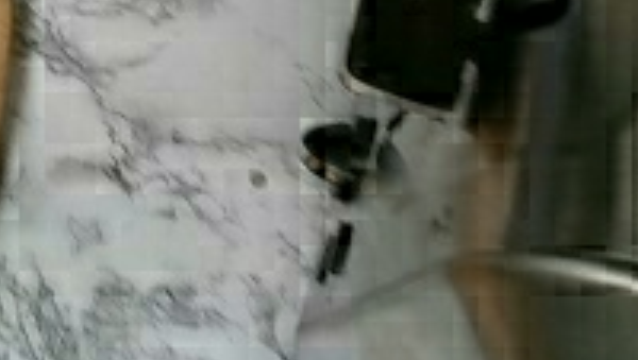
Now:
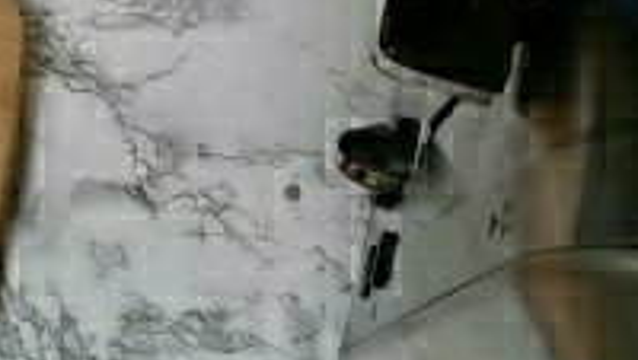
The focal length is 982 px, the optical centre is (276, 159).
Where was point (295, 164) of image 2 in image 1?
[262, 153]
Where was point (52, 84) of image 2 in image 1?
[36, 65]
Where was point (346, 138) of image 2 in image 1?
[310, 137]
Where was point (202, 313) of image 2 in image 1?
[170, 289]
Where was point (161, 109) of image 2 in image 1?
[138, 95]
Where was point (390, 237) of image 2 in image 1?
[346, 228]
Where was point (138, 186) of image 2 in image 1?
[115, 167]
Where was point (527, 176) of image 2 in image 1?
[466, 187]
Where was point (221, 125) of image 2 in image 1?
[194, 113]
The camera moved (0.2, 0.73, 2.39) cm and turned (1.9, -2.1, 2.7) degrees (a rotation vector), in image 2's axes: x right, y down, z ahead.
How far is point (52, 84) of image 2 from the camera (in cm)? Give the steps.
In image 1: (36, 65)
Lens distortion: small
Without the rotation = (36, 65) rotated by (-1.9, 2.1, -2.7) degrees = (71, 109)
Shift in y = 109 − 84 = 25 px
Pixels from centre = 109 − 159 = -50 px
Depth = (focal length × move down − pixels from centre × move ahead) / shift = (982 × 0.73 − (-50) × 2.39) / 25 = (716.86 − (-119.5)) / 25 = 836.36 / 25 = 33.5 cm
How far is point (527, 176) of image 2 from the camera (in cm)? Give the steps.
In image 1: (466, 187)
Lens distortion: small
Without the rotation = (466, 187) rotated by (-1.9, 2.1, -2.7) degrees = (506, 210)
Shift in y = 210 − 176 = 34 px
Pixels from centre = 210 − 159 = 51 px
Depth = (focal length × move down − pixels from centre × move ahead) / shift = (982 × 0.73 − 51 × 2.39) / 34 = (716.86 − 121.89) / 34 = 594.97 / 34 = 17.5 cm
